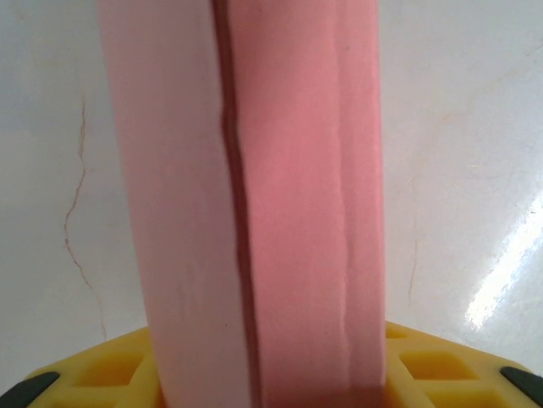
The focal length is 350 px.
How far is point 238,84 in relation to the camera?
49mm

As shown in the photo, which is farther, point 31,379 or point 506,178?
point 506,178

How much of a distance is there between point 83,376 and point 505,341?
166 millimetres

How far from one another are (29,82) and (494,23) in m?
0.204

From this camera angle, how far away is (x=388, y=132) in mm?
146

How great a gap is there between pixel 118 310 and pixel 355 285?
158 mm

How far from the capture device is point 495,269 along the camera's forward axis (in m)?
0.148

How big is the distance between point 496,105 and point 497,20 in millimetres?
32

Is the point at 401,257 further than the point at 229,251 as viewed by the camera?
Yes

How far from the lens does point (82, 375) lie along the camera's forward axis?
6.3 cm

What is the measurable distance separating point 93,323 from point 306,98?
181mm

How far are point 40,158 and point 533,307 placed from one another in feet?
0.772

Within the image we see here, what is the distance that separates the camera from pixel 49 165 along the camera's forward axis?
171mm

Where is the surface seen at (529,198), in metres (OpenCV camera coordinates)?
(0.105, -0.002, 0.142)

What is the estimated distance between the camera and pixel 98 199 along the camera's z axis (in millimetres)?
170

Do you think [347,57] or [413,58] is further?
[413,58]

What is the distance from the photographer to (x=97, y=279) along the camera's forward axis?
177 mm

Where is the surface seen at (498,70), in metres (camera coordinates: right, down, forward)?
(0.089, -0.052, 0.136)

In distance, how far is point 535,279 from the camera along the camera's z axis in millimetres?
147

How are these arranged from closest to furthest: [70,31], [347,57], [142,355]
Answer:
[347,57]
[142,355]
[70,31]

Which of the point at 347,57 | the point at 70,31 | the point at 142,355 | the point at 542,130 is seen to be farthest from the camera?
the point at 70,31

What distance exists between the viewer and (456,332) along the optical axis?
0.509ft

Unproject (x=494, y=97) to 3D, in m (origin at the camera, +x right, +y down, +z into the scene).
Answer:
(0.089, -0.042, 0.138)
